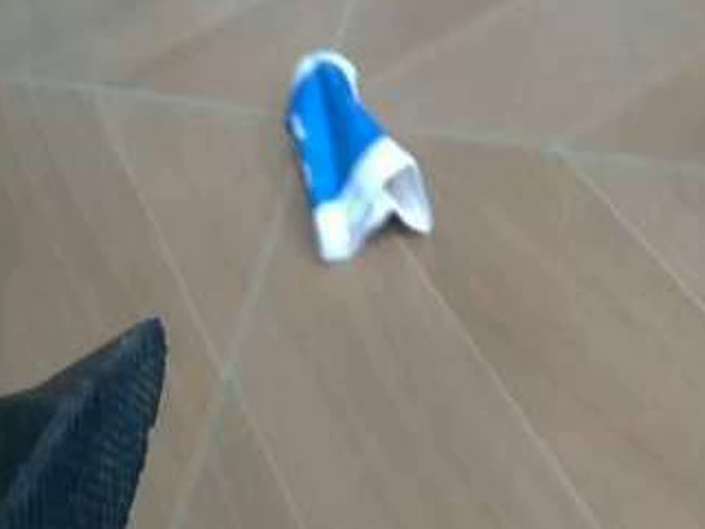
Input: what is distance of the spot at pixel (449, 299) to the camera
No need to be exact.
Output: ~48 cm
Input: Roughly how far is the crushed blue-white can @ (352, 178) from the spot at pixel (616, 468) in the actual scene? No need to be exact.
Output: ~22 cm
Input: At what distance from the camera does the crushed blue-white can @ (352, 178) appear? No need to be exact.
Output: ~47 cm
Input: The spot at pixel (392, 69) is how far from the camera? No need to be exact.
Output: ~62 cm
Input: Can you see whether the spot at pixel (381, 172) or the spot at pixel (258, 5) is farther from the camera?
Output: the spot at pixel (258, 5)
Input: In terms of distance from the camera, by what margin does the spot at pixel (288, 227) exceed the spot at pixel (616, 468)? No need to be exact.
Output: ~13 cm
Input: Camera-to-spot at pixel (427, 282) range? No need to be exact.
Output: ~49 cm
